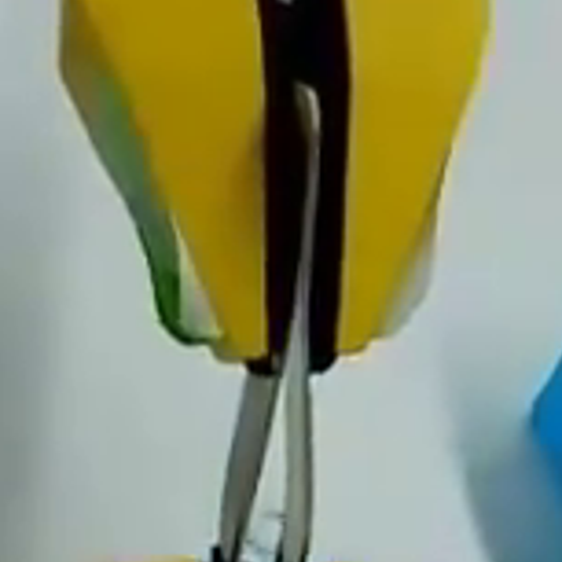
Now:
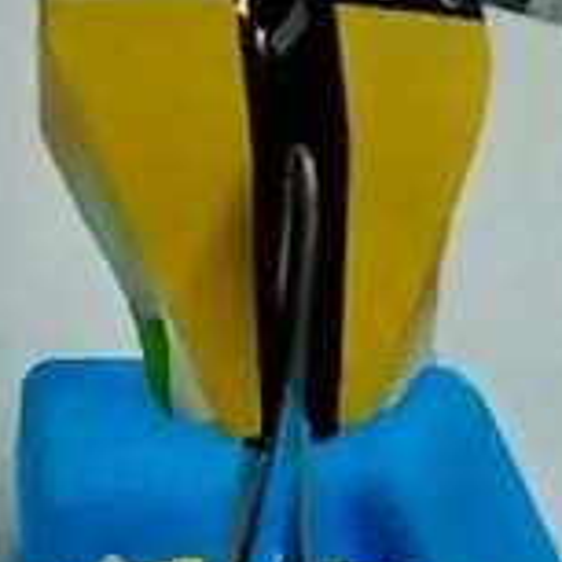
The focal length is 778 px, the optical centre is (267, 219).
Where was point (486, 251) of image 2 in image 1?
out of view
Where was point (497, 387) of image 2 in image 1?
out of view
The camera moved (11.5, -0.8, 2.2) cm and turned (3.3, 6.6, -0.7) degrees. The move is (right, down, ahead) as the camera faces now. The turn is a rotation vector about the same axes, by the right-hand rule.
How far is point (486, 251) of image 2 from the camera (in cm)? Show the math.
In image 1: out of view, so can't triangulate
Depth by eye ≈ 37.3 cm
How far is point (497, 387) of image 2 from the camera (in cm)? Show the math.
In image 1: out of view, so can't triangulate
Depth by eye ≈ 29.1 cm
